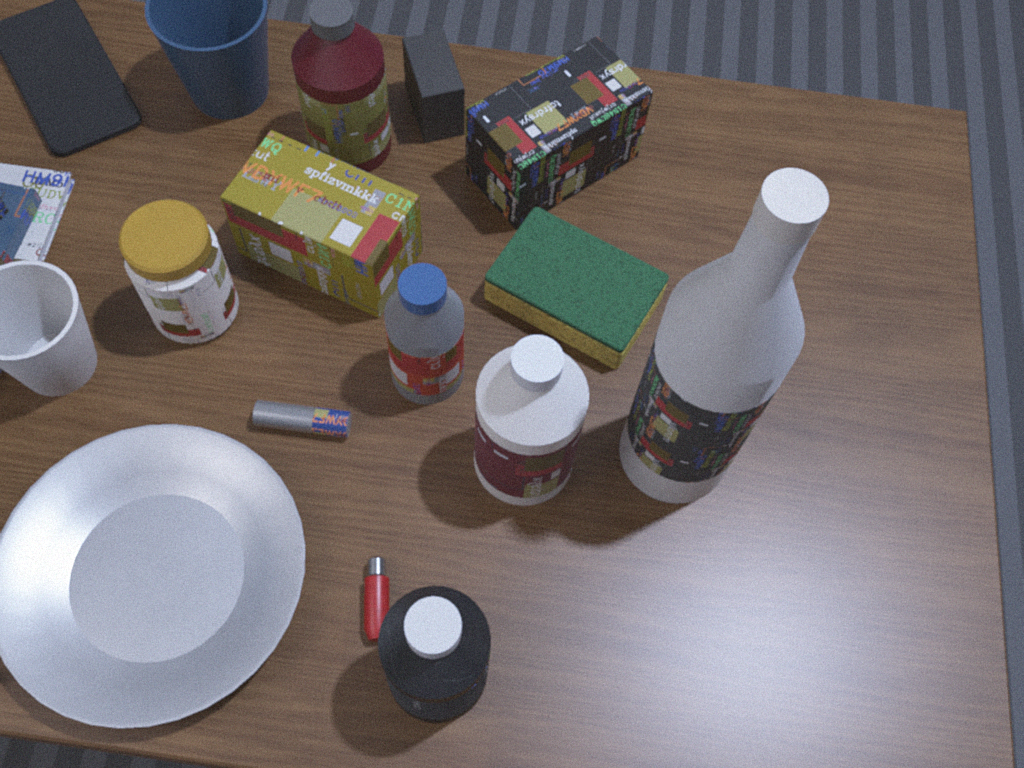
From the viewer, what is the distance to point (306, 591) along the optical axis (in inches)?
27.03

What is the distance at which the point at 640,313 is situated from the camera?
75.2cm

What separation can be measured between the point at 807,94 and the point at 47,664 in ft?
2.355

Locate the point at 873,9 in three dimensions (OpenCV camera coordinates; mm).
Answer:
(626, -649, 1830)

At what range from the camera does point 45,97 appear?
843 millimetres

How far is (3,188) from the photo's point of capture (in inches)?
30.87

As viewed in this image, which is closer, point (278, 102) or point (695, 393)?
point (695, 393)

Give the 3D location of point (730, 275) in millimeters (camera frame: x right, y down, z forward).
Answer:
(108, -54, 523)

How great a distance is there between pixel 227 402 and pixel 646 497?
0.300 meters

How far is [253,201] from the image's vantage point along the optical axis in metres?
0.731

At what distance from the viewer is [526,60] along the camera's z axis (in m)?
0.893

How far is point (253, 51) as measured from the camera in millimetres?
793

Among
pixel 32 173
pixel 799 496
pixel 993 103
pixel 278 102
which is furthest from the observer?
pixel 993 103

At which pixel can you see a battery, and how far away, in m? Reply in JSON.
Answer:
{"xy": [302, 418], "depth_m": 0.721}

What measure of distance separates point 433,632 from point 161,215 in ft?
1.101

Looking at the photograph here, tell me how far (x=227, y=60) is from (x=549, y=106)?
0.789 ft

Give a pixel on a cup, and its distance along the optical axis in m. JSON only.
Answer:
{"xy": [219, 69], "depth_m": 0.788}

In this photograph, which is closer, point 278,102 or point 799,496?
point 799,496

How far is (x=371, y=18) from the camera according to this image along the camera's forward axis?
1.771 metres
